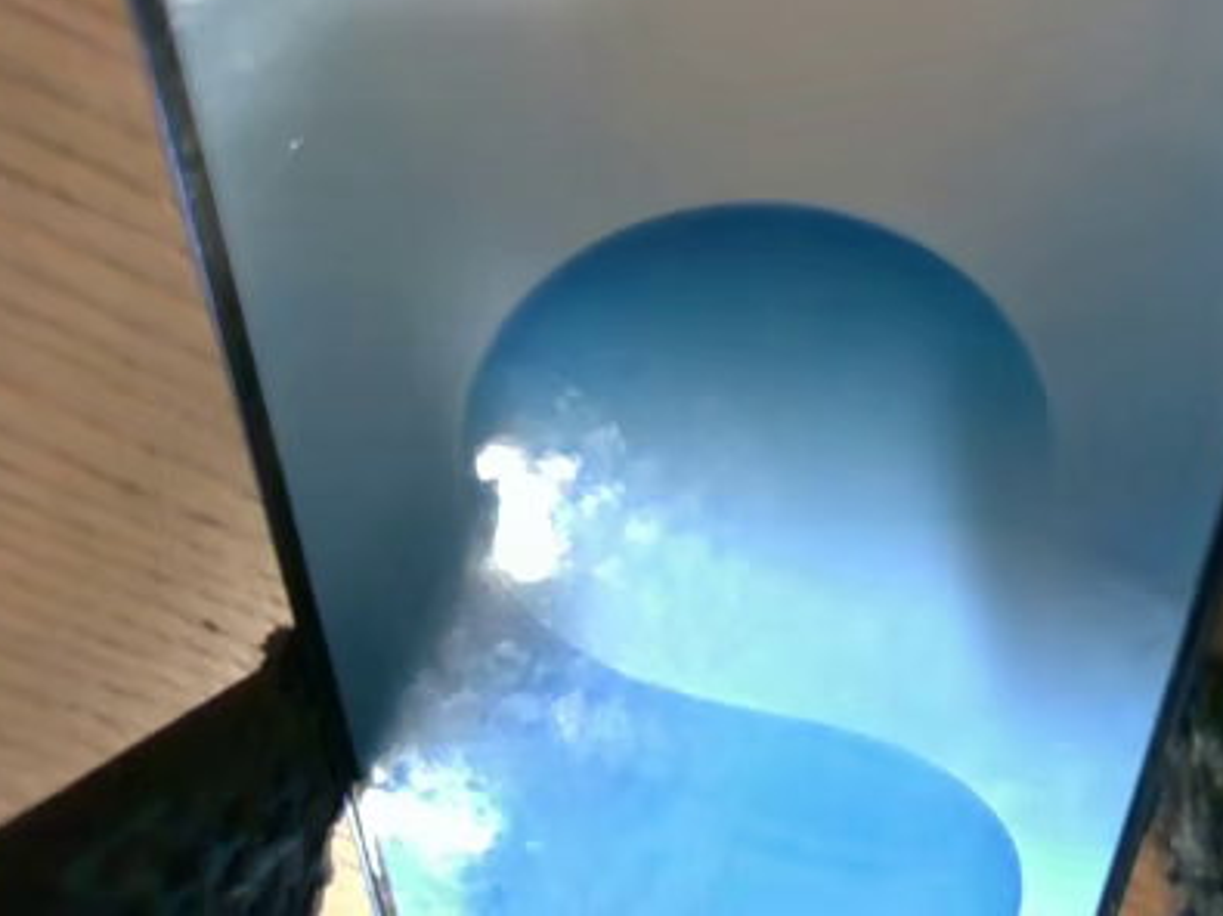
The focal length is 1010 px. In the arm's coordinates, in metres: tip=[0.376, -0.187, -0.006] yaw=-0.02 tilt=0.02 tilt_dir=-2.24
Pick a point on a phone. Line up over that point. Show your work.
Phone: pixel (766, 137)
Spot straight below the gripper: (746, 716)
Offset right in the image ≈ 0.001 m
Offset up in the image ≈ 0.056 m
Image right, in the arm's axes = (cos(yaw), sin(yaw)) = (cos(-0.02), sin(-0.02)) = (1.000, -0.020)
Image up, in the arm's axes = (-sin(yaw), cos(yaw)) = (0.020, 1.000)
Move = offset right × image right + offset up × image up = 0.001 × (1.000, -0.020) + 0.056 × (0.020, 1.000) = (0.002, 0.056) m
Goal = tip + move = (0.376, -0.187) + (0.002, 0.056) = (0.378, -0.131) m
Distance to move = √(0.002² + 0.056²) = 0.056 m
Lined up before the move (within 0.02 m)? 0.056 ≥ 0.02, so no
